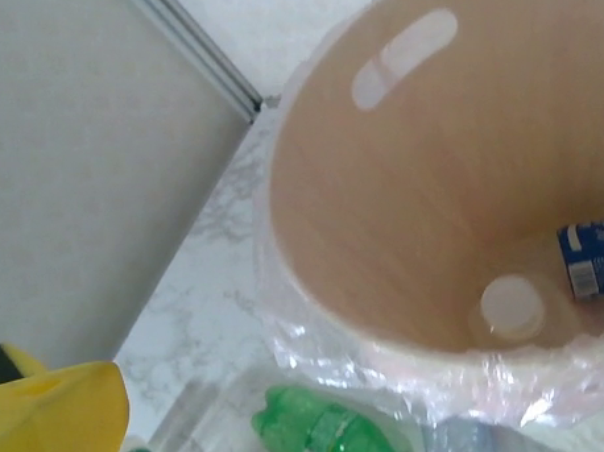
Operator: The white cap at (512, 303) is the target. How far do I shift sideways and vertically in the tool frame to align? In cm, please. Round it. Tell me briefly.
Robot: Move the gripper 12cm right and 21cm down.
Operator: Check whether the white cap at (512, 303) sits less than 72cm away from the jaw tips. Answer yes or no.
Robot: yes
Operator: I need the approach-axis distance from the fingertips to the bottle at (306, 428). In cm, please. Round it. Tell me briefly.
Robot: Approximately 25cm.
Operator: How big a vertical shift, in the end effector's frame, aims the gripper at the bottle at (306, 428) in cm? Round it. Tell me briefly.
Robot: Jog 30cm down.
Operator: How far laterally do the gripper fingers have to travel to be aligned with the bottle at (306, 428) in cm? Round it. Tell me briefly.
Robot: Around 7cm left.
